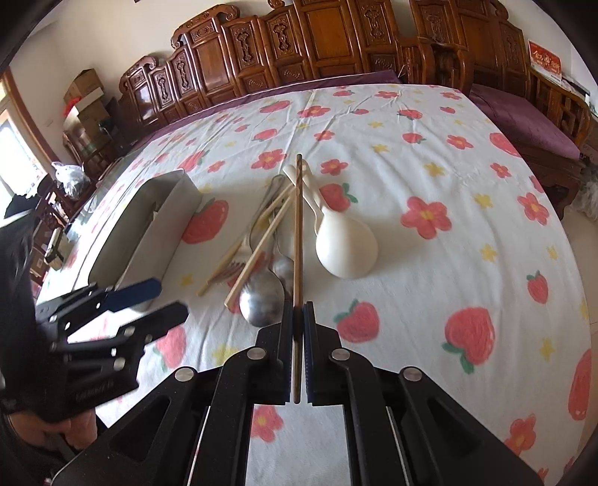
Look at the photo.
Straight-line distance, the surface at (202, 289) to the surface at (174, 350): 2.9 inches.
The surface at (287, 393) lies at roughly 2.7 inches from the camera.
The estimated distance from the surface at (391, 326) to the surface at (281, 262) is 4.6 inches.
